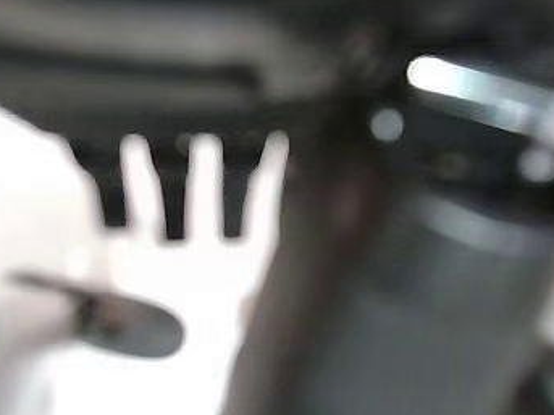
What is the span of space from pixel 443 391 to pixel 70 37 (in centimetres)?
5.7

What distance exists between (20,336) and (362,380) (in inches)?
9.44

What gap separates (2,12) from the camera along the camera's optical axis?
4.8cm

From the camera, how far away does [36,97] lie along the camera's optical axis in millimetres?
62

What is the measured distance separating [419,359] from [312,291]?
15 mm

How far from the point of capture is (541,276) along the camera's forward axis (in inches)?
1.96

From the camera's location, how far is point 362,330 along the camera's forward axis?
60 mm

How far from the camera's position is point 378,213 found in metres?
0.055

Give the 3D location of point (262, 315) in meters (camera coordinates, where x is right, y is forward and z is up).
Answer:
(-0.002, 0.075, -0.017)

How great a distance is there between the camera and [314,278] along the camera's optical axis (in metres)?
0.065

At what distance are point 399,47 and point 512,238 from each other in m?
0.021

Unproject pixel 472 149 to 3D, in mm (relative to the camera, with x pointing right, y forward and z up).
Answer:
(19, 53, 5)

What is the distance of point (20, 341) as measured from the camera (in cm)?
24.2

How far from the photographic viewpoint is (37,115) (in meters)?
0.068

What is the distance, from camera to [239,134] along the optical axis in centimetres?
7.6

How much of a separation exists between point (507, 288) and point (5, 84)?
0.061m

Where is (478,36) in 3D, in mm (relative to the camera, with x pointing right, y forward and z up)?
(17, 49, 15)

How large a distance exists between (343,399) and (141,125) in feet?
0.160
